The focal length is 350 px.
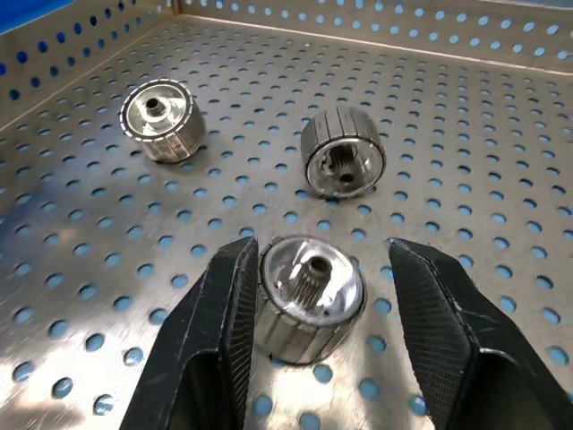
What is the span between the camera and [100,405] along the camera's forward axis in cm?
10.3

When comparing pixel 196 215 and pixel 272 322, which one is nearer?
pixel 272 322

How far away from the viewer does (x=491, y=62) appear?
0.255 meters

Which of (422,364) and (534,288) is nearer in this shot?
(422,364)

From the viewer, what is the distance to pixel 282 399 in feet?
0.343

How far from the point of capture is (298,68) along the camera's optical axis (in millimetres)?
242

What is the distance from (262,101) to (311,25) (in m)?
0.113

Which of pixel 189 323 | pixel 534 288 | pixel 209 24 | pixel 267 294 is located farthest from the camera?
pixel 209 24

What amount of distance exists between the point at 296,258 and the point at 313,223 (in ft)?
0.150

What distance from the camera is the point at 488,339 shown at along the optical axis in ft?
0.200

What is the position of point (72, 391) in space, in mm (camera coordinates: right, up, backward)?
(-63, -53, -106)

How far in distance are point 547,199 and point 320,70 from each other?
6.11 inches

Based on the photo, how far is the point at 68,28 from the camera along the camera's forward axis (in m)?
0.218

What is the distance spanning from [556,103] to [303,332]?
0.234m

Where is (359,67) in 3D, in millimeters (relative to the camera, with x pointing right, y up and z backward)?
(55, 104, -244)

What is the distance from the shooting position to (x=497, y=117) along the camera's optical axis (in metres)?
0.205

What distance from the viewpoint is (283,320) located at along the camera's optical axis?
0.095 meters

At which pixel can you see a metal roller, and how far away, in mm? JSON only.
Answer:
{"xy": [308, 295], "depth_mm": 97}
